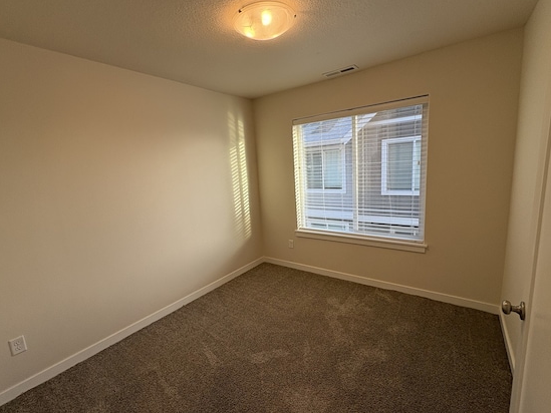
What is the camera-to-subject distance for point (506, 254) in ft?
7.64

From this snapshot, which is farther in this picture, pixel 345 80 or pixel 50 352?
pixel 345 80

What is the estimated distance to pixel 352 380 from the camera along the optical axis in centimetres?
181

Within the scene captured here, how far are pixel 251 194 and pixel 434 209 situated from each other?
2132 mm

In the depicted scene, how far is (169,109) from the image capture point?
2.63m

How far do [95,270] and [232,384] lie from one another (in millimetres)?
1402

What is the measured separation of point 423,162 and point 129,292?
117 inches

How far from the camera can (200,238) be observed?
3032 mm

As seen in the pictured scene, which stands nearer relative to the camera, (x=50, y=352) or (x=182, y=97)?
(x=50, y=352)

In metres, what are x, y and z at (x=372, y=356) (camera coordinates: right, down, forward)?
(0.70, 1.10, 2.02)

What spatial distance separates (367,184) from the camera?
3.04m

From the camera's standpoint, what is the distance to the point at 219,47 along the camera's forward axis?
202 centimetres

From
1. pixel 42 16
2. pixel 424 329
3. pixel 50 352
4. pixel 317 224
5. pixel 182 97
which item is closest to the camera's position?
pixel 42 16

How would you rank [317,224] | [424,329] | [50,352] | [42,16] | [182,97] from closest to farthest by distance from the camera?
1. [42,16]
2. [50,352]
3. [424,329]
4. [182,97]
5. [317,224]

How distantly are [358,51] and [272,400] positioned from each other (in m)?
2.66

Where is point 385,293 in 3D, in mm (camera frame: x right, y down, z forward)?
(1160, 922, 2940)

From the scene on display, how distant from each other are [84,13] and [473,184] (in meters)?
3.06

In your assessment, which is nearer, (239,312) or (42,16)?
(42,16)

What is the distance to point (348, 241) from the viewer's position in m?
3.21

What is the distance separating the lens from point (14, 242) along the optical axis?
1719 mm

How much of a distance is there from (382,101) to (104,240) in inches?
112

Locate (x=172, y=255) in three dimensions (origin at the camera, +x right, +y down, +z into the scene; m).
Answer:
(-1.07, 0.50, 2.73)

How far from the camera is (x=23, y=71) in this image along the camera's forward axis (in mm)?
1722
